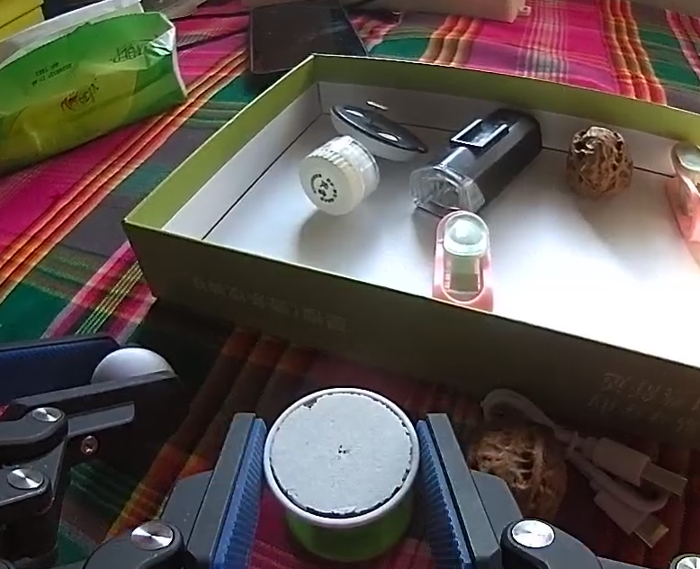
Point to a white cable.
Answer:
(618, 480)

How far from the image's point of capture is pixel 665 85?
30.0 cm

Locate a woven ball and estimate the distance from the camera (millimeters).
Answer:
(519,468), 117 millimeters

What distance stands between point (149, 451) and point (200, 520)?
0.080 meters

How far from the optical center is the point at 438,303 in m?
0.135

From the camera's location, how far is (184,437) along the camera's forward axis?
156 millimetres

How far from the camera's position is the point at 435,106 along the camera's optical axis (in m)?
0.254

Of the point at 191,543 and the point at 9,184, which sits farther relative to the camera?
the point at 9,184

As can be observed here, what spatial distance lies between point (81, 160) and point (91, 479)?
0.669 ft

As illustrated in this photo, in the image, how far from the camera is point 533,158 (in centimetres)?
23.3

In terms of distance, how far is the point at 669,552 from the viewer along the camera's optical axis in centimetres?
11.5

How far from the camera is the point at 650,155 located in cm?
22.1

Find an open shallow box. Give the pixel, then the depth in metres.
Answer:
(195,264), 0.168 metres

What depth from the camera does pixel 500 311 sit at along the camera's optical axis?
0.589 ft

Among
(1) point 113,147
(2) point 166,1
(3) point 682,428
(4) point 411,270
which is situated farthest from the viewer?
(2) point 166,1

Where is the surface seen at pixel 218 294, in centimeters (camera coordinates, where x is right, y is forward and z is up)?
(-4.2, 17.4, -0.3)

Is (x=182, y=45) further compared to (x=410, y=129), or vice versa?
(x=182, y=45)

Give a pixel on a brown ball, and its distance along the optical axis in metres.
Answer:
[600,160], 0.199 metres

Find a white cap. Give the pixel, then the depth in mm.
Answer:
[339, 174], 203 mm

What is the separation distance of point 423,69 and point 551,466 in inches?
7.51

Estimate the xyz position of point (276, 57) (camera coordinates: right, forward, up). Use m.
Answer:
(-0.047, 0.335, 0.147)

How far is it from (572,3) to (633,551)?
46.8 centimetres
